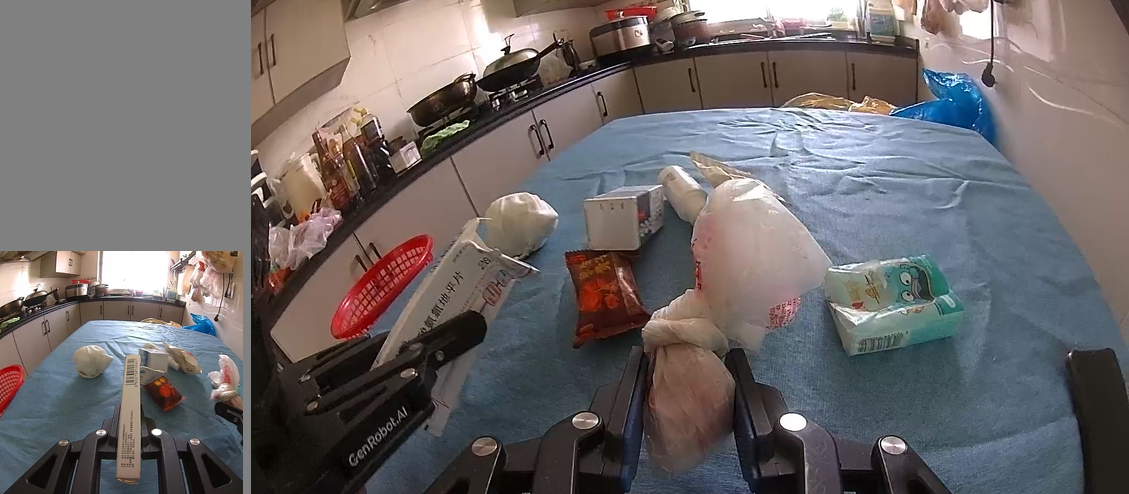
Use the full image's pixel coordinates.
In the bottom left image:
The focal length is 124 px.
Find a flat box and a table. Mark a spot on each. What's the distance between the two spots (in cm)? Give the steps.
Flat box: pixel (130, 403), depth ~ 8.7 cm
Table: pixel (49, 403), depth ~ 16.7 cm
Offset in the image plane ~ 13.2 cm
Depth offset = 16.7 - 8.7 = 8.0 cm
Total distance = sqrt(offset in the image plane**2 + depth offset**2) = sqrt(13.2**2 + 8.0**2) = 15.4 cm
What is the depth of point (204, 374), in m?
0.258
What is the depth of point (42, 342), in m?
0.892
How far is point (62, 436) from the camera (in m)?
0.129
